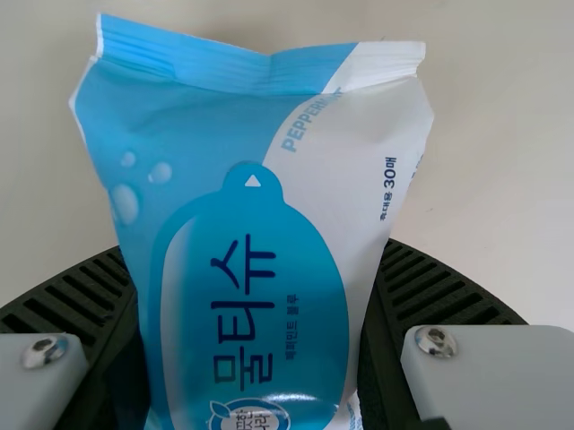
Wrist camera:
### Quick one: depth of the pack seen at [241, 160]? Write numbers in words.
seventy-four millimetres

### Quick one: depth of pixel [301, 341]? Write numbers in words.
eighty-two millimetres

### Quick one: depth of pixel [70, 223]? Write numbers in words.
one hundred thirty-two millimetres

